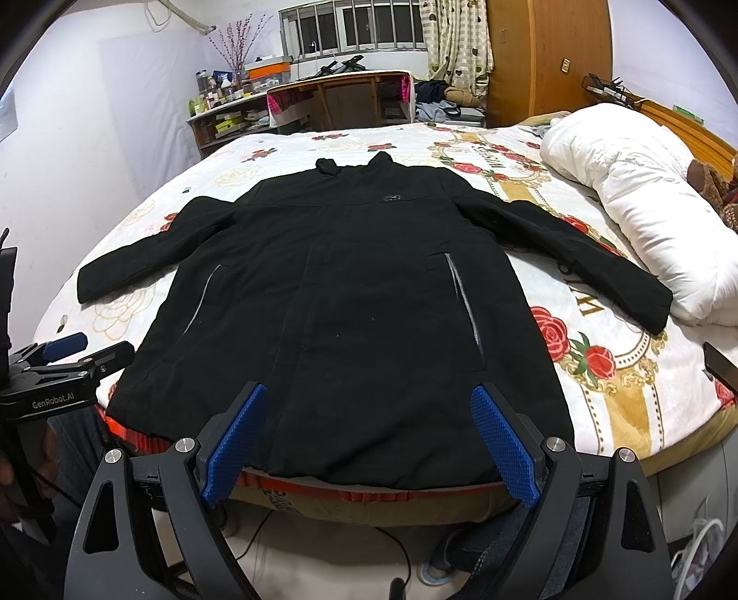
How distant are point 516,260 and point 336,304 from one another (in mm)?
302

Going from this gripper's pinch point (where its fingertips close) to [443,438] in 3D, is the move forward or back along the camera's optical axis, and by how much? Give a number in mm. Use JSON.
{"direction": "forward", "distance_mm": 78}

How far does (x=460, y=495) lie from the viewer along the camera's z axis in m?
0.208

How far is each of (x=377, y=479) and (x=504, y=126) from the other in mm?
1925

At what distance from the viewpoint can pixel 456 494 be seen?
20.7 centimetres

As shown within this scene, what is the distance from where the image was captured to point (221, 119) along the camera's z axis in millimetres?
1503

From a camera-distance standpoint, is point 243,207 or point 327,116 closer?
point 243,207

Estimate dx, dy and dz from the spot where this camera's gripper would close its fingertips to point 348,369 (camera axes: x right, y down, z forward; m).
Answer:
(-0.018, 0.019, 0.132)

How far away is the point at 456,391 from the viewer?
9.28 inches

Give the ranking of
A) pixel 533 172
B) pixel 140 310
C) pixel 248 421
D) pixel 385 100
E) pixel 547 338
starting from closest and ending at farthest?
pixel 248 421 < pixel 547 338 < pixel 140 310 < pixel 533 172 < pixel 385 100

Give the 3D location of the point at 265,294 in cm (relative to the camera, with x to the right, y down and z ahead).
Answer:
(-12.9, -2.0, 34.4)

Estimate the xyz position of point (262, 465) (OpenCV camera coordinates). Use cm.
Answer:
(-8.4, 12.4, 19.2)

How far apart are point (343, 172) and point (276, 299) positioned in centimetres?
40.9

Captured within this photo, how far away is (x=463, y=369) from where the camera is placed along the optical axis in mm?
253

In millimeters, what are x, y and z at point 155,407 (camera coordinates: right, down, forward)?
(-230, 105, 231)

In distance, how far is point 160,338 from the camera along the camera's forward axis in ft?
1.016

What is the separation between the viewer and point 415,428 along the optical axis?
0.213 metres

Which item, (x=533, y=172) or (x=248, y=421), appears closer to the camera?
(x=248, y=421)

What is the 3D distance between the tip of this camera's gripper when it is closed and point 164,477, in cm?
9.6

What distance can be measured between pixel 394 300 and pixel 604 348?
0.959 ft

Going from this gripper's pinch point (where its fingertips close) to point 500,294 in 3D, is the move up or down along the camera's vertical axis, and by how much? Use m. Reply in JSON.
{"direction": "up", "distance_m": 0.055}

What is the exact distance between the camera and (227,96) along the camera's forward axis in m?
1.469

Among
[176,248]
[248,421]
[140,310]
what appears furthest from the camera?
[176,248]

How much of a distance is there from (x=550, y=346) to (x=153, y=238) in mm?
753

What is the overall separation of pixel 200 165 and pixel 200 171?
0.080 metres

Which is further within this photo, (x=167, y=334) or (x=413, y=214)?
(x=413, y=214)

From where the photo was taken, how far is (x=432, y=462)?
0.195 m
